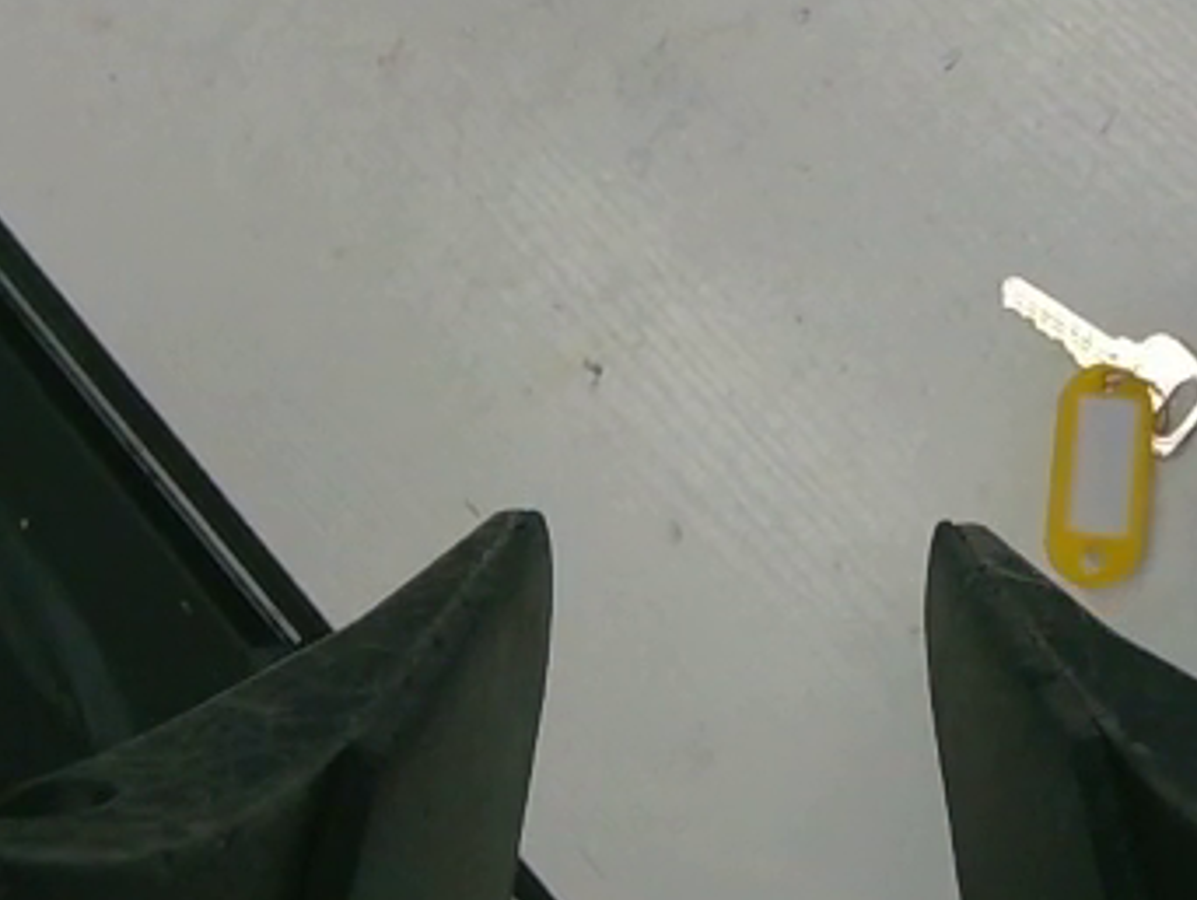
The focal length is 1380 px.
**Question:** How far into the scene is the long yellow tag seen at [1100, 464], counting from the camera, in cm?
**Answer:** 29.9 centimeters

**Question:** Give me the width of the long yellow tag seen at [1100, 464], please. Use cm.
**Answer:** 2.1 centimeters

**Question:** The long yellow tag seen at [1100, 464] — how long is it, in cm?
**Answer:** 4.7 centimeters

